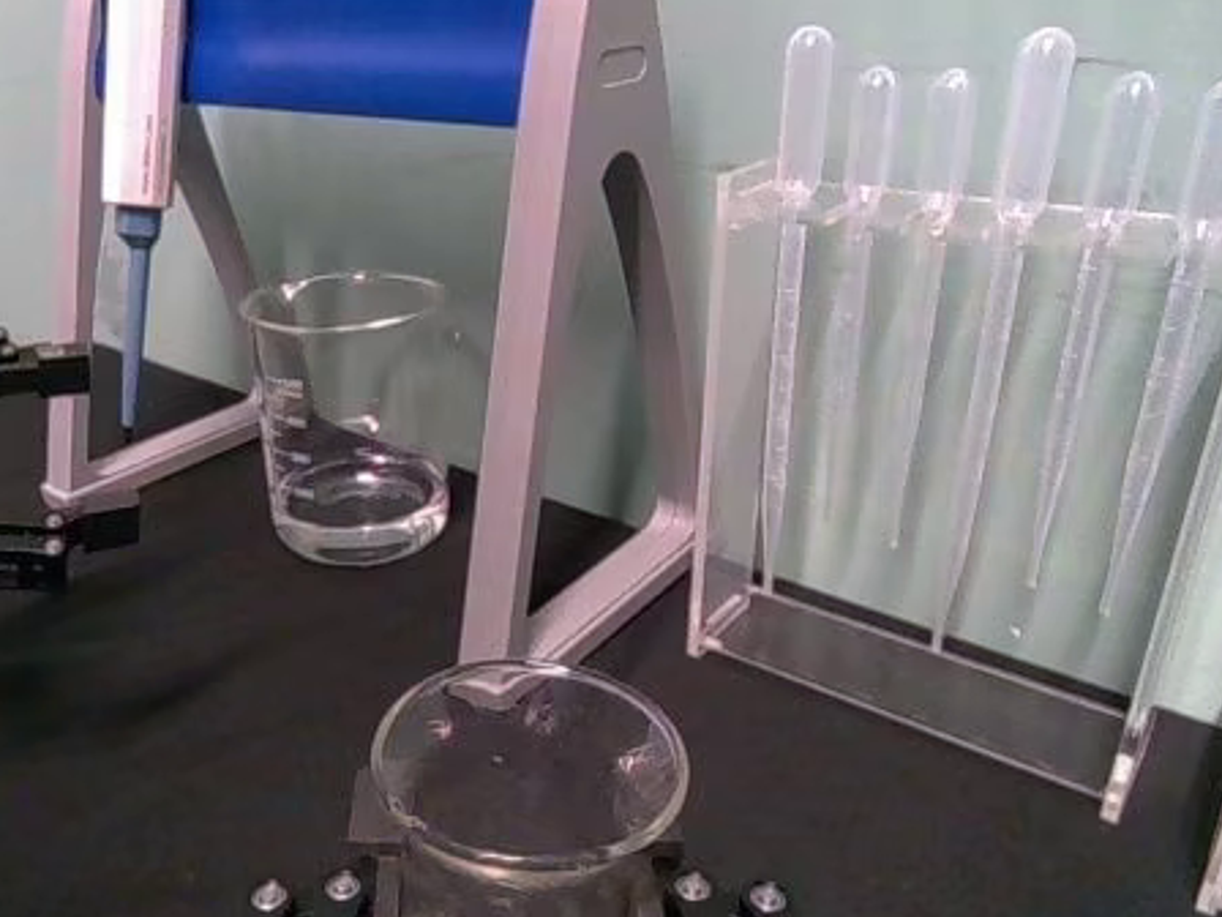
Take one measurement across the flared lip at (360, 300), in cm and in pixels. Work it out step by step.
Real size: about 9.3 cm
Opposite edges: (238, 311), (442, 294)
Apparent size = sqrt((442 - 238)^2 + (311 - 294)^2) = 205 px
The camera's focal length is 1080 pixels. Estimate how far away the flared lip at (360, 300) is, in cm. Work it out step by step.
Distance = focal length * real size / apparent size = 1080 * 9.3 / 205 = 49.0 cm
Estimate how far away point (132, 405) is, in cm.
49.5
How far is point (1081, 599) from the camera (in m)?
0.392
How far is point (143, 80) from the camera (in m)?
0.449
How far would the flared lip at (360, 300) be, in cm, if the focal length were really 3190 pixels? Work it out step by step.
Distance = focal length * real size / apparent size = 3190 * 9.3 / 205 = 144.7 cm
